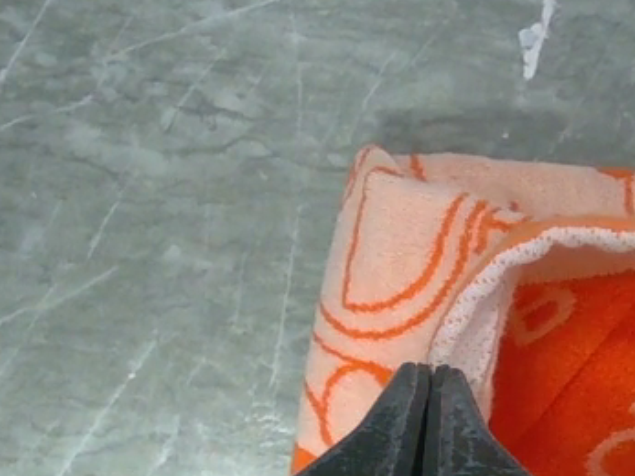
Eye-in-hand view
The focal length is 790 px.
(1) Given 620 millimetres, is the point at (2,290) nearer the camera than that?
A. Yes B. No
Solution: A
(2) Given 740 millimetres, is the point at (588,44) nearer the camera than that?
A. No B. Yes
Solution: B
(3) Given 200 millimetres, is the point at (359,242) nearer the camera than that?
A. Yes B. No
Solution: B
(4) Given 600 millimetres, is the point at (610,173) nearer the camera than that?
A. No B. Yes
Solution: B
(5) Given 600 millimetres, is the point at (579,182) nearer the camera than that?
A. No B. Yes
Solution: B
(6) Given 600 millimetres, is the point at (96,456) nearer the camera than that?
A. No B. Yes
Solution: B
